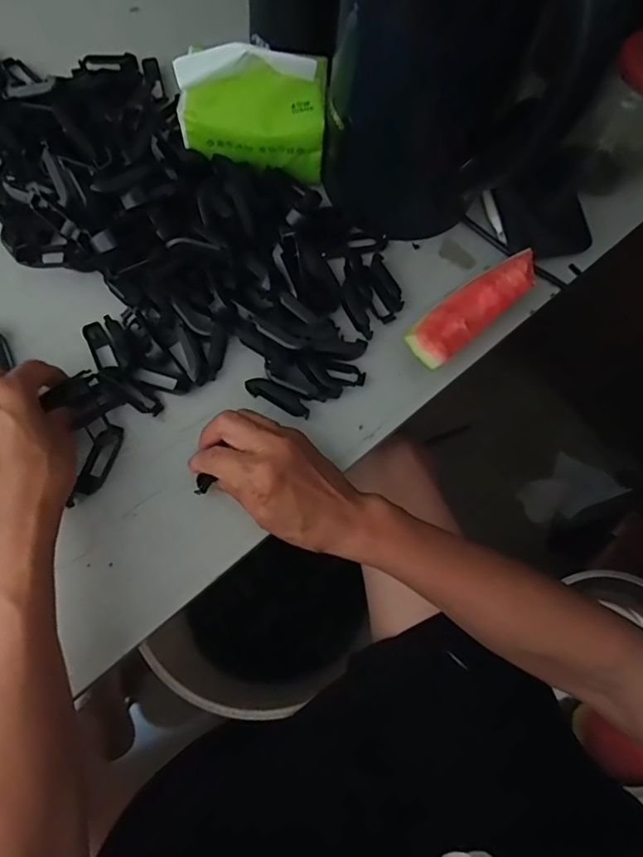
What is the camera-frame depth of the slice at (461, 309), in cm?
42.6
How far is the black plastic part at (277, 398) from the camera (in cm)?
40.7
